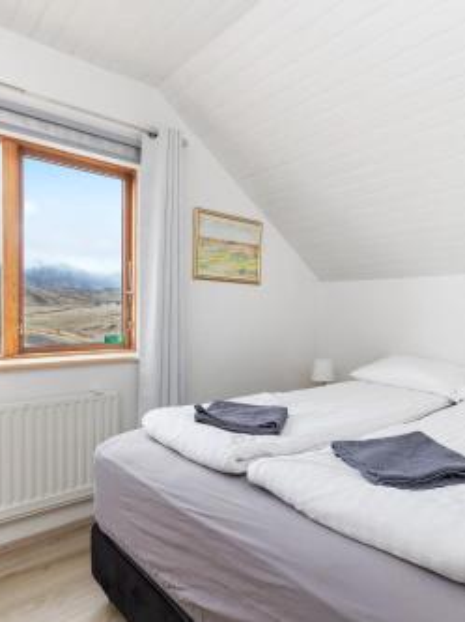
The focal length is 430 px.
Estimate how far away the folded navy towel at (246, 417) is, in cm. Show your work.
Edge pixels: (194, 412), (286, 422)
True span ≈ 35.4 cm
Span in pixels = √((286 - 194)² + (422 - 412)²) = 93 px
Distance from the camera = focal length · true span / span in pixels = 430 · 35.4 / 93 = 163.7 cm
